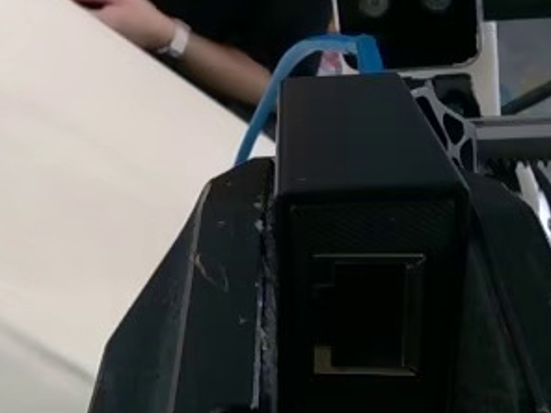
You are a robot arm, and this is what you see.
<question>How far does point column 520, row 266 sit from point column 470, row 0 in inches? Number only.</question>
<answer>5</answer>
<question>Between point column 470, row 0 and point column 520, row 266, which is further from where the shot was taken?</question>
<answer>point column 470, row 0</answer>
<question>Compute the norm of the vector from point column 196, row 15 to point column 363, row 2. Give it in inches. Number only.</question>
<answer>29</answer>
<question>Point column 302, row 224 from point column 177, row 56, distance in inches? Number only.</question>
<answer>33</answer>
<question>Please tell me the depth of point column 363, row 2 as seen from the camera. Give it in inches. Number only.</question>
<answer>8</answer>
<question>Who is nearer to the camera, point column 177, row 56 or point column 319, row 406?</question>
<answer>point column 319, row 406</answer>
